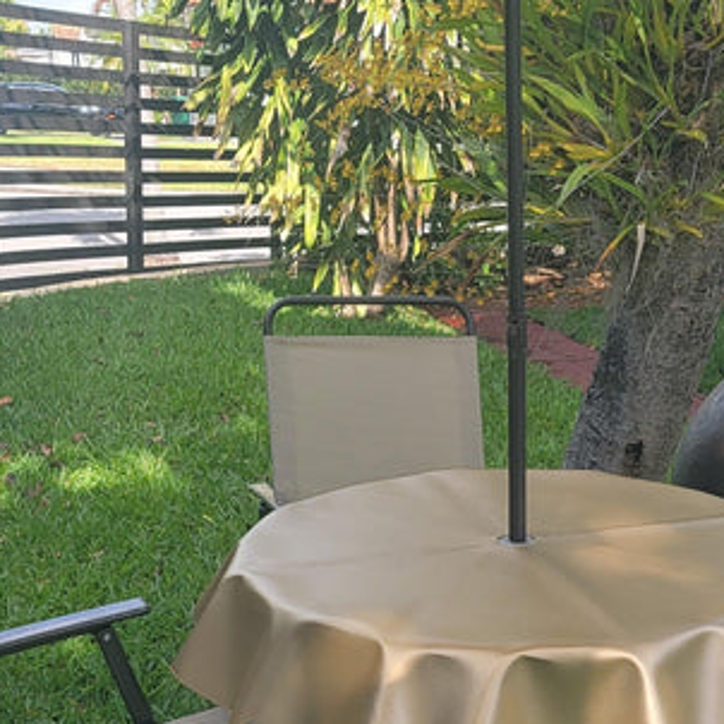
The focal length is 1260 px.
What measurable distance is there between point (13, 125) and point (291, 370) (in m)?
7.25

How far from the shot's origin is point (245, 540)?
234cm

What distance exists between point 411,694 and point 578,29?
262 cm

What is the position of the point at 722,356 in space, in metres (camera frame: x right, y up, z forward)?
(2.03, 0.03, 6.99)

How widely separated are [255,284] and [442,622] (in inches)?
307

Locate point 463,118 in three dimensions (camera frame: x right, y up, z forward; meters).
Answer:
(0.37, 0.89, 4.55)

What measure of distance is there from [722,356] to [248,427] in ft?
9.46

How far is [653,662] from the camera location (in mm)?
1820

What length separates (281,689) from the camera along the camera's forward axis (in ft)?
6.33

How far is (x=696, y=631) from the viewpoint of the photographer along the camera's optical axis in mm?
1879

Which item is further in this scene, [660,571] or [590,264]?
[590,264]

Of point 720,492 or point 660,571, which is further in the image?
point 720,492

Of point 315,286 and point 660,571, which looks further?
point 315,286

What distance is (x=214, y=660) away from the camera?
210cm

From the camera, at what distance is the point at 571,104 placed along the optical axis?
373cm

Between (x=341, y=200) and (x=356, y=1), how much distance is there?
136 cm

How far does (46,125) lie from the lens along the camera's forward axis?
10.3 m

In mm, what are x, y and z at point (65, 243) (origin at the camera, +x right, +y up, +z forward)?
(-2401, 989, 10548)

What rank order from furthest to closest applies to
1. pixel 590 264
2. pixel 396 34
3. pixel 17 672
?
pixel 396 34, pixel 590 264, pixel 17 672

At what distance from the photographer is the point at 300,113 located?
884 centimetres

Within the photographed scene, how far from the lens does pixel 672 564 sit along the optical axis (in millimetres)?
2161

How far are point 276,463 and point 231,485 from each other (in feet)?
5.08

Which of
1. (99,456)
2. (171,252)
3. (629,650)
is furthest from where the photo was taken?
(171,252)
